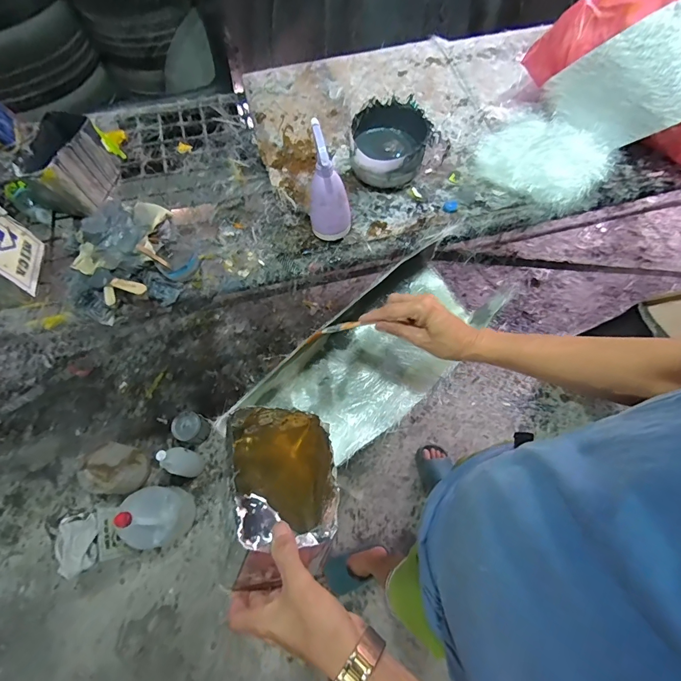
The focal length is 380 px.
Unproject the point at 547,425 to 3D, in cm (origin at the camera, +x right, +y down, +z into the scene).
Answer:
(74.8, 30.7, 137.2)

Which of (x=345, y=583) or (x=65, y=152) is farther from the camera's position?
(x=345, y=583)

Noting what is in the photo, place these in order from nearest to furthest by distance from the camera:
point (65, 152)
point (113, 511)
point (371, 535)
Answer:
point (65, 152) → point (113, 511) → point (371, 535)

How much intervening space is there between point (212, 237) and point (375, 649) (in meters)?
0.778

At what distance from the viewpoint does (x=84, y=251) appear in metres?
0.789

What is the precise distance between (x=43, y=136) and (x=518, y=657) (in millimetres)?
1093

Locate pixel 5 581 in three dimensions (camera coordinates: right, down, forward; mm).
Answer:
(-1064, 765, 1206)

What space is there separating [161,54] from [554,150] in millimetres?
1560

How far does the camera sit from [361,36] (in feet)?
4.885

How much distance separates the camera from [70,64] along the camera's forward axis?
4.921 ft

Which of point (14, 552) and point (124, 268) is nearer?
point (124, 268)

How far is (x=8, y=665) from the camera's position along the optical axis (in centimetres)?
112.5

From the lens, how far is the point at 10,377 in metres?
1.448

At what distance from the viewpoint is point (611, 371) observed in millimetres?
403

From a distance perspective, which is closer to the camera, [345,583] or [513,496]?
[513,496]

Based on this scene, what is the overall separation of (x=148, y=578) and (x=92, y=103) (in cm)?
190.2

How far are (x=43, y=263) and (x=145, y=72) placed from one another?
1.258 m

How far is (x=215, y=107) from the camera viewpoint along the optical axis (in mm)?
967

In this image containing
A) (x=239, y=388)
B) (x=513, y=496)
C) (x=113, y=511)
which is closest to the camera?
(x=513, y=496)

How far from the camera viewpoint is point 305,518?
0.446m

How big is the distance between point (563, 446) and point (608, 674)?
0.610 ft

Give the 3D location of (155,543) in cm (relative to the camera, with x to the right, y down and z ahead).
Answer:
(-53.6, 58.9, 109.9)

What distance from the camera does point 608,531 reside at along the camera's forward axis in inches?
9.73
